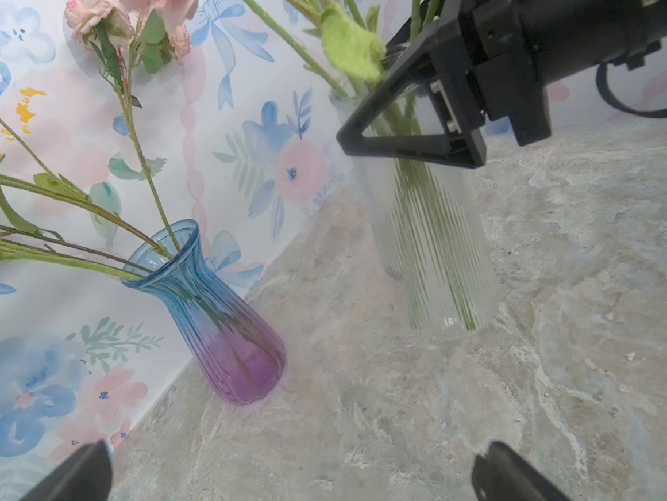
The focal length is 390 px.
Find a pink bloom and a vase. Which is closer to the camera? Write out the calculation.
Pink bloom: at (300, 169), depth ≈ 80.4 cm
Vase: at (235, 344), depth ≈ 47.3 cm
Comparison: 47.3 < 80.4
Closer to the camera: vase
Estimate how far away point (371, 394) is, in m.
0.428
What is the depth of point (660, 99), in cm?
56.7
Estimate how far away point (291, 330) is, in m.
0.573
